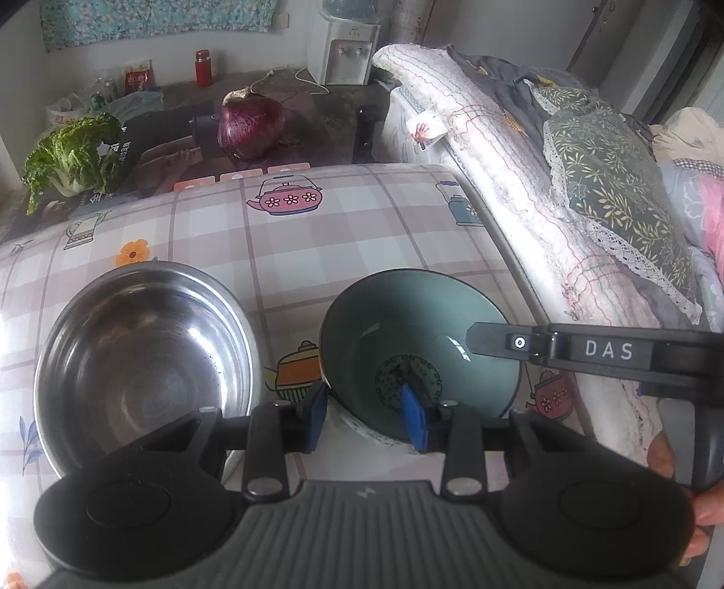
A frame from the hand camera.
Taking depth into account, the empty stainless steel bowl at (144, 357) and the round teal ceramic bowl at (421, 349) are 19 cm apart.
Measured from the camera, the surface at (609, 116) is 41 cm away.
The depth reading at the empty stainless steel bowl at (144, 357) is 20 cm.
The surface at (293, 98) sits 51 cm from the camera.
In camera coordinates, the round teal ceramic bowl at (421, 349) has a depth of 21 cm.
